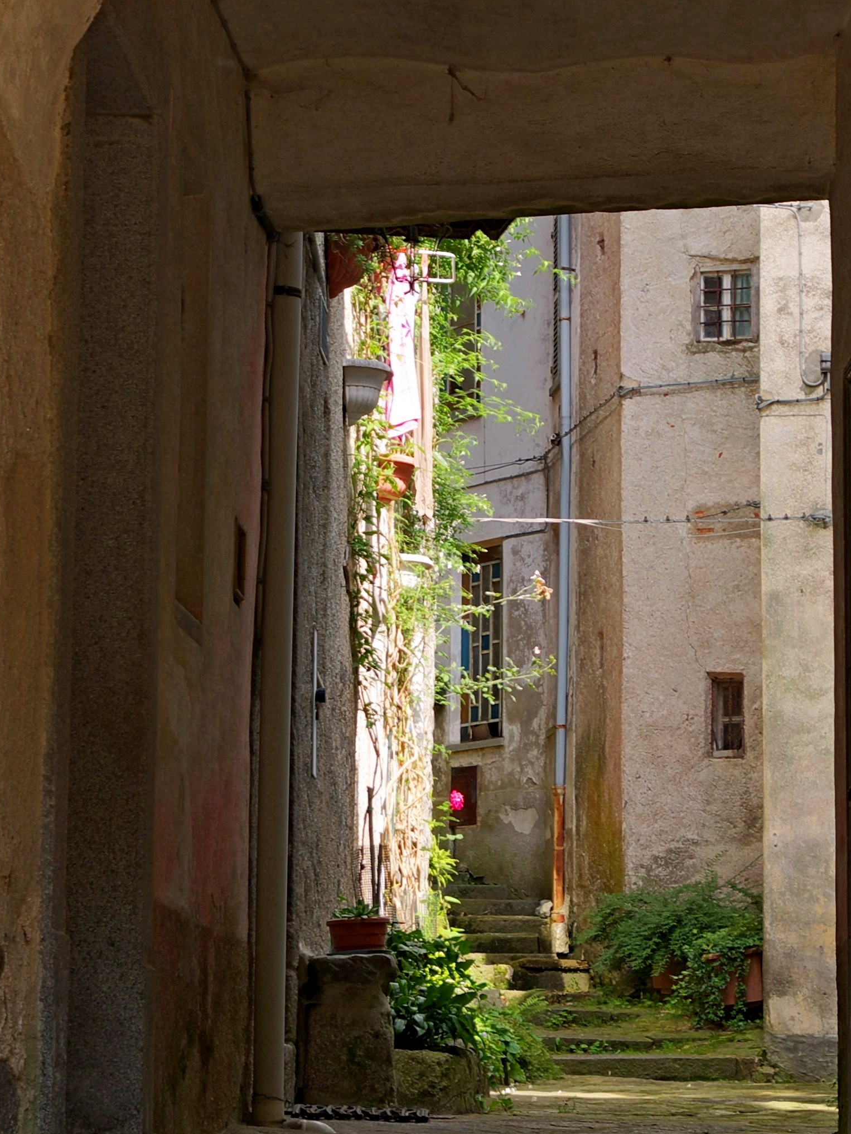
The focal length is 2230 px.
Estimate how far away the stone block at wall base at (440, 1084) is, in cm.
928.1
